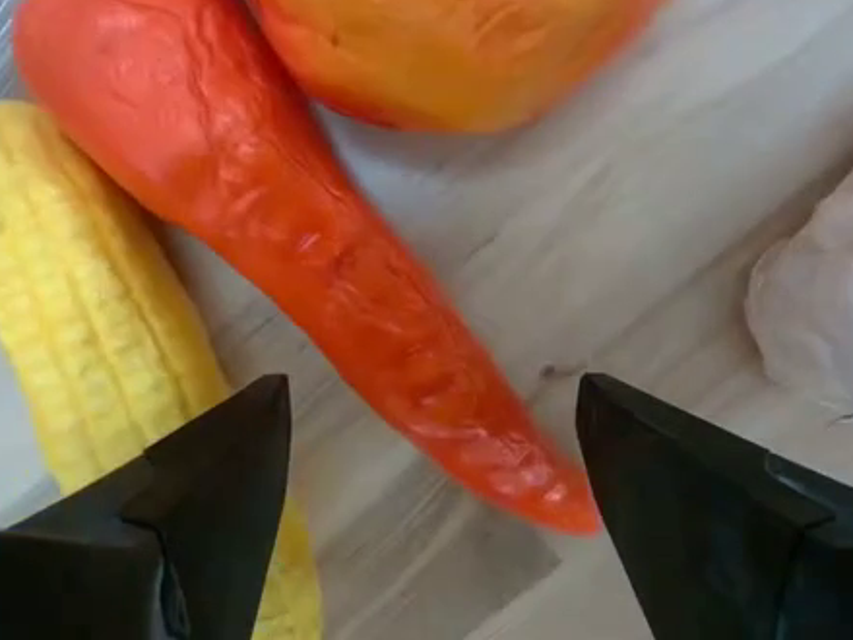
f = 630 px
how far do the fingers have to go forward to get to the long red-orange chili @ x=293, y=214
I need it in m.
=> 0.010 m
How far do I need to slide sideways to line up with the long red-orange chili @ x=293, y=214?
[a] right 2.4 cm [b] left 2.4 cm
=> b
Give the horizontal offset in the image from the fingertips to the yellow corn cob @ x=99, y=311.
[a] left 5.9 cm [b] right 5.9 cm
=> a
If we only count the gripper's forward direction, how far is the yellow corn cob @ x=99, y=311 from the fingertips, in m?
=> 0.006 m
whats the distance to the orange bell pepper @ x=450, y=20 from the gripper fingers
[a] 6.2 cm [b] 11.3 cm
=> a
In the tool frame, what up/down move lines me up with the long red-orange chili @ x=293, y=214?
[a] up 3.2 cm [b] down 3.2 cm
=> a
